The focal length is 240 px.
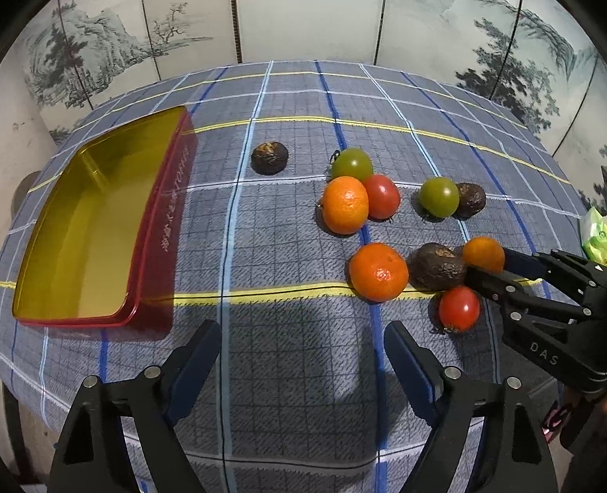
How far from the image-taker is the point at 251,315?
0.482ft

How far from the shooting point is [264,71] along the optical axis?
0.396m

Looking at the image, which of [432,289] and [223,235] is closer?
[432,289]

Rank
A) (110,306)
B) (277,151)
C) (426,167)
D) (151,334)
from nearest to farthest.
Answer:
(151,334)
(110,306)
(277,151)
(426,167)

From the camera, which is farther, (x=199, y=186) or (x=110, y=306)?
(x=199, y=186)

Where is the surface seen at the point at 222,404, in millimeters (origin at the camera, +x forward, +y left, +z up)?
(116, 49, -95)

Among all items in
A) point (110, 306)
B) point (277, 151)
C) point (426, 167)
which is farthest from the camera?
point (426, 167)

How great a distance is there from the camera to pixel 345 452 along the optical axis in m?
0.100

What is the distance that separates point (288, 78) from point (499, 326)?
475 millimetres

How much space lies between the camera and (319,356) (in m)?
0.133

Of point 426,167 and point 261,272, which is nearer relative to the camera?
point 261,272

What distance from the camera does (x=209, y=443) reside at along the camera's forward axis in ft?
0.330

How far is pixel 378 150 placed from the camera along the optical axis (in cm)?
24.2

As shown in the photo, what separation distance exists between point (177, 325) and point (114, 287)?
2.98 inches

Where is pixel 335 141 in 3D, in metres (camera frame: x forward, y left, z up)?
(0.247, -0.035, 0.117)

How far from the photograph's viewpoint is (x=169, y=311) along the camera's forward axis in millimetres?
140

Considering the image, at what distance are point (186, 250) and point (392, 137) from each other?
0.259 meters

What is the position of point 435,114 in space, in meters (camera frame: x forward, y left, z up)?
(0.317, -0.223, 0.226)

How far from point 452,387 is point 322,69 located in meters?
0.543

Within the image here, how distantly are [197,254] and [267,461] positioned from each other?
15.3 centimetres

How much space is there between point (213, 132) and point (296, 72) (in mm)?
261

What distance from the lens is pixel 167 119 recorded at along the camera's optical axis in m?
0.219

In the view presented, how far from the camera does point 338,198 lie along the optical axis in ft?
0.508
